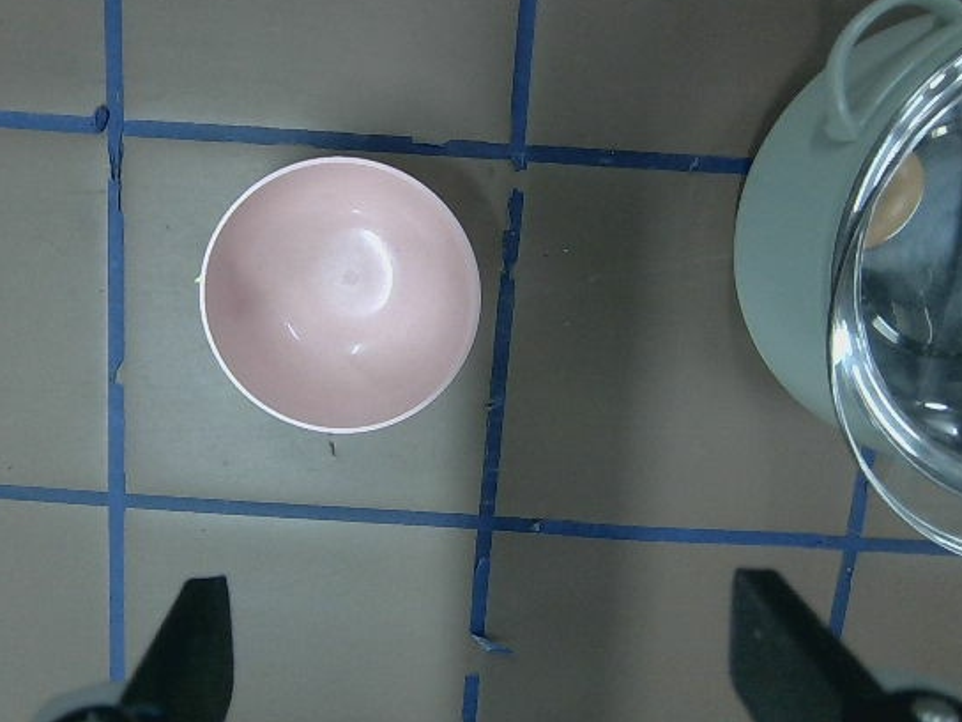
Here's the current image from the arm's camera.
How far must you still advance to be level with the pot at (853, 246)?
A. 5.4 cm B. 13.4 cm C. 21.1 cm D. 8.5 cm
C. 21.1 cm
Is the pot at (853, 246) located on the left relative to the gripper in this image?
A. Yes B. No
B. No
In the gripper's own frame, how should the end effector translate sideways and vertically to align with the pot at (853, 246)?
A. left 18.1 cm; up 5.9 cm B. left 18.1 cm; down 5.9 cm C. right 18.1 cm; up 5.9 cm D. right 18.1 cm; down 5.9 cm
C. right 18.1 cm; up 5.9 cm
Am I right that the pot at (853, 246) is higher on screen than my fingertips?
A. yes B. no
A. yes
